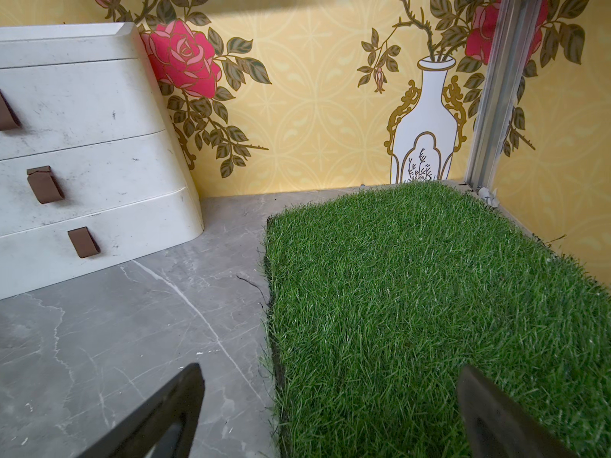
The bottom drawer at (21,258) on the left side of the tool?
yes
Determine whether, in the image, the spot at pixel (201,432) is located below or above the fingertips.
below
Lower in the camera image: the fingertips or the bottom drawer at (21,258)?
the fingertips
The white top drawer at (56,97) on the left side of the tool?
yes
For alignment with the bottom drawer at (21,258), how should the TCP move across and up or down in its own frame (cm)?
left 38.6 centimetres, down 8.6 centimetres
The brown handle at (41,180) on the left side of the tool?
yes
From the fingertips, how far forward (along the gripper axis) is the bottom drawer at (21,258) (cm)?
20.9 centimetres
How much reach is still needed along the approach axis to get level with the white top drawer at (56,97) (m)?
0.249 metres
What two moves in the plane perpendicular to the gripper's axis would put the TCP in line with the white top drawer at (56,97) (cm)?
left 29.9 centimetres, up 8.3 centimetres
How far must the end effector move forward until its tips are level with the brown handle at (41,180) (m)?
0.228 metres
